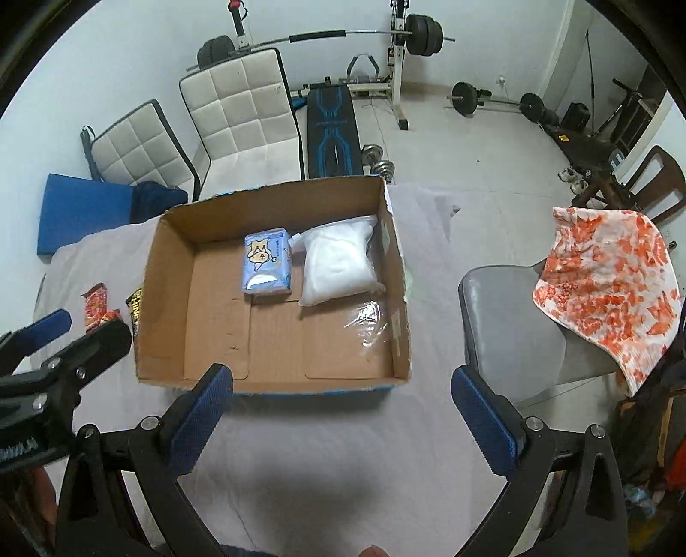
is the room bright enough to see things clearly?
yes, the room is well lit and most things are easy to make out.

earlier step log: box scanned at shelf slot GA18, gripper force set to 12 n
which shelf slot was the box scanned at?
slot GA18

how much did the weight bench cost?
can't tell from the photo

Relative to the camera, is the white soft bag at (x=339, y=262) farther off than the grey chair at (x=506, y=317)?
nope

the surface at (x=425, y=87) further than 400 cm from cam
nope

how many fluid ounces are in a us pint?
16 fluid ounces

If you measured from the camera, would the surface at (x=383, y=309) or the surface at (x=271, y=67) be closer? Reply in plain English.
Pretty sure it's the surface at (x=383, y=309).

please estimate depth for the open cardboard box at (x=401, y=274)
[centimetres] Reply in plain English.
27.5 cm.

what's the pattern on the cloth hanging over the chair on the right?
orange-red blotchy floral print on white

